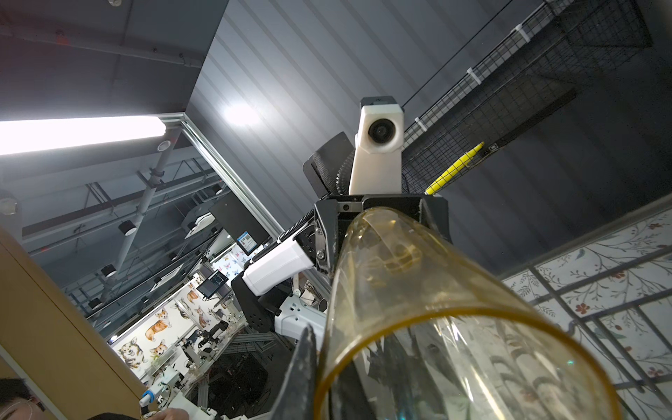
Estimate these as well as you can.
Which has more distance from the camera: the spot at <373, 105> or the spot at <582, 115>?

the spot at <582, 115>

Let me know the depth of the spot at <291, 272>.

40.5 cm

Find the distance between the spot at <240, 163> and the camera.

77.6 cm

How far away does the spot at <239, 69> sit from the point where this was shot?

66.6 cm

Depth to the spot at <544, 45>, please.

42.4 cm

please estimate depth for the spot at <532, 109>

36.6 cm

